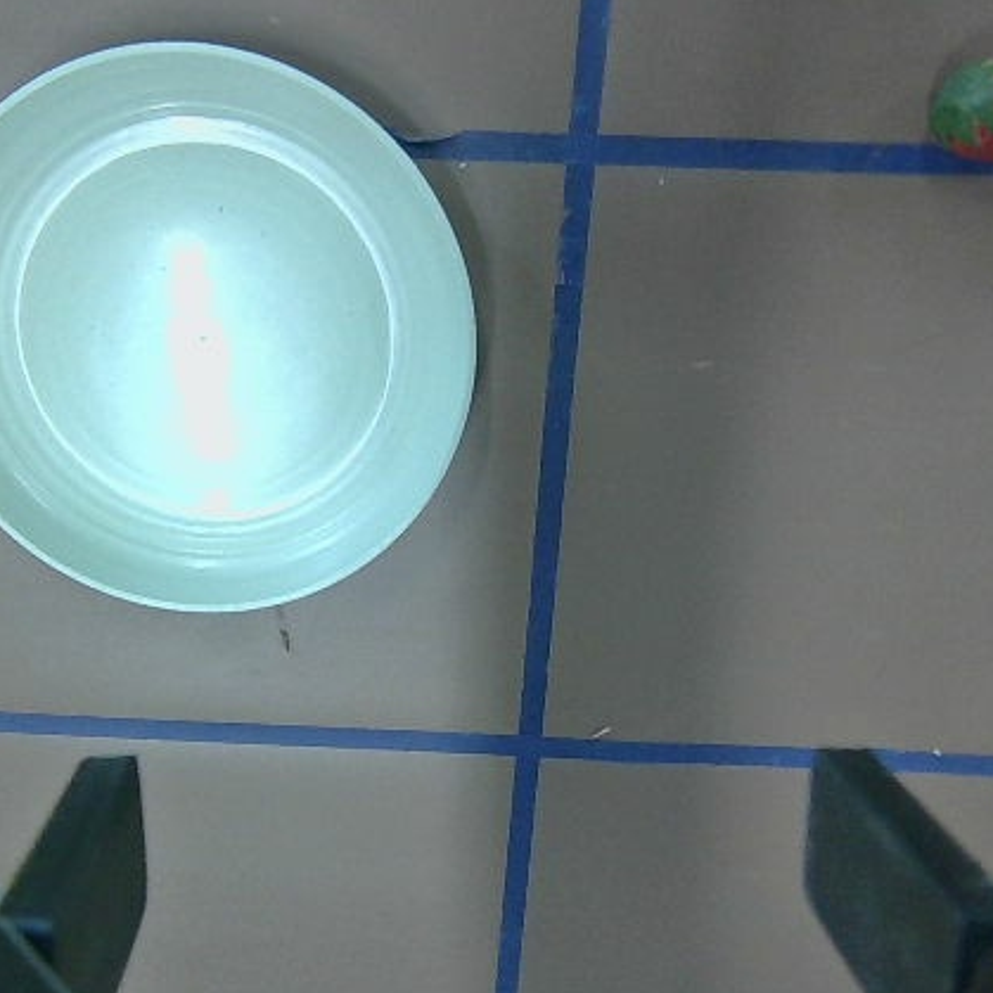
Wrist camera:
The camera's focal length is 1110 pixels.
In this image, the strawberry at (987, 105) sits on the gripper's right.
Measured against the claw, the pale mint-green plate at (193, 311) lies left.
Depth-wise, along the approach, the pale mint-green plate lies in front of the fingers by 25.1 cm.
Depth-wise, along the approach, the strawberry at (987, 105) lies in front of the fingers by 21.6 cm.
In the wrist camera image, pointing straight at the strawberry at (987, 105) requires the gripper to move up.
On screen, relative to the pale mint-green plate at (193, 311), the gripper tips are lower.
